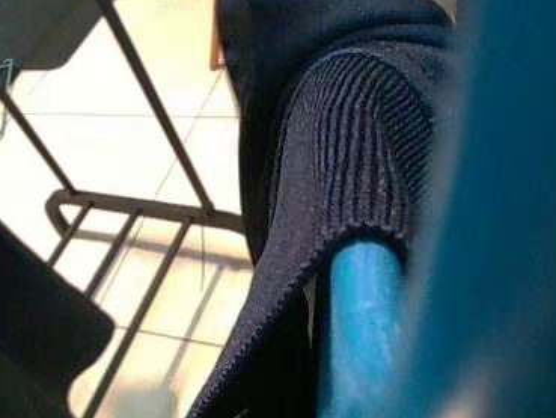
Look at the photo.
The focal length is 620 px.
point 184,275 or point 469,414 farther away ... point 184,275
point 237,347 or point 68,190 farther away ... point 68,190
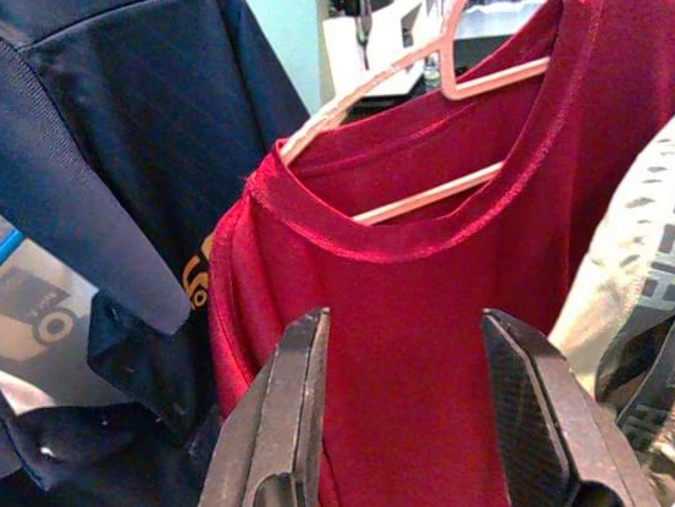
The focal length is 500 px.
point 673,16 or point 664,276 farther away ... point 673,16
